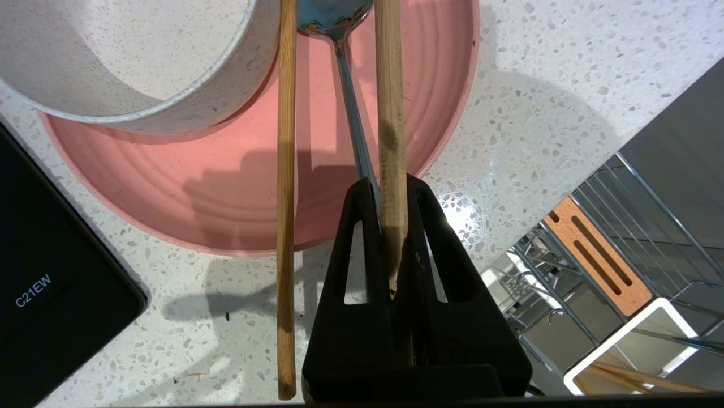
1. Find the pink plate. Give the pixel, then the depth in centimeters.
227,198, 18.1 cm
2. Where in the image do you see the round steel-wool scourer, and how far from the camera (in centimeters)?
Not in frame
3. Depth-wise, the surface at 704,198 or the surface at 339,94: which comes first?
surface at 339,94
